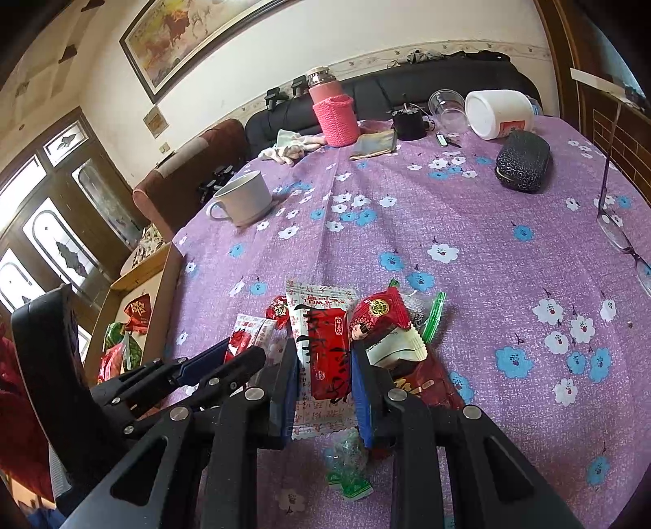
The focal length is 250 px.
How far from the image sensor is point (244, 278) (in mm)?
284

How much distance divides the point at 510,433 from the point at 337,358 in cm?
11.7

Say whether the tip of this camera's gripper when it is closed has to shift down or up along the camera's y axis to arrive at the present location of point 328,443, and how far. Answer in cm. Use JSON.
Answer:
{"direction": "down", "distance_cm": 6.9}

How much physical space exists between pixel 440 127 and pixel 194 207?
142.5cm

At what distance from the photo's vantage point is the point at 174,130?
1.769 metres

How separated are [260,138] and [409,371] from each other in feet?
5.643

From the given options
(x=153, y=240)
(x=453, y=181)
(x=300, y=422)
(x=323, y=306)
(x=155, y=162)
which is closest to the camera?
(x=300, y=422)

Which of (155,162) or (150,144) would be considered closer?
(150,144)

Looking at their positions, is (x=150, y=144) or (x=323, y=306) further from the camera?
(x=150, y=144)

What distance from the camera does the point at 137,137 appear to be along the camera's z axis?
6.121 ft

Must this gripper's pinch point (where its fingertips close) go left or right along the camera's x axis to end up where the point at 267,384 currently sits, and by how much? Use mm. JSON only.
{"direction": "left", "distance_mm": 21}

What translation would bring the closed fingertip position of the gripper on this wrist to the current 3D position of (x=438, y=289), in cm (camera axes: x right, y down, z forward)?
(9.0, -3.0, 5.2)

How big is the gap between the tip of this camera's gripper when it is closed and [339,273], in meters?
0.114

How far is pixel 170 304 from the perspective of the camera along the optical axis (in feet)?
1.051

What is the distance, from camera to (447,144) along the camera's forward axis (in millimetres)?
329

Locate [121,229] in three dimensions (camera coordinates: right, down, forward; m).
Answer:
(-2.582, -0.664, 2.402)

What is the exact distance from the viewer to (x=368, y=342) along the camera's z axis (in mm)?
157

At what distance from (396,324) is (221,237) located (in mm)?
341

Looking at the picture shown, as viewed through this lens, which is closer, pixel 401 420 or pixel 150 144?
pixel 401 420

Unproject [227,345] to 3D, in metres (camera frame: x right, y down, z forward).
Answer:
(-0.073, 0.051, 0.181)

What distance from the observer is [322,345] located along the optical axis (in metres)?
0.112

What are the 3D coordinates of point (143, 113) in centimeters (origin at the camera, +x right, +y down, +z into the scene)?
(-180.9, -170.2, 160.9)

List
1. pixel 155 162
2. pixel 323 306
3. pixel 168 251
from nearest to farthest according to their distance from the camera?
pixel 323 306 < pixel 168 251 < pixel 155 162

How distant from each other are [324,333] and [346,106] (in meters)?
0.491

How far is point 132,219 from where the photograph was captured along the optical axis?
2548mm

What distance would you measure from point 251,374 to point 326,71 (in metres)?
0.548

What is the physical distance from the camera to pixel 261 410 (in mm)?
72
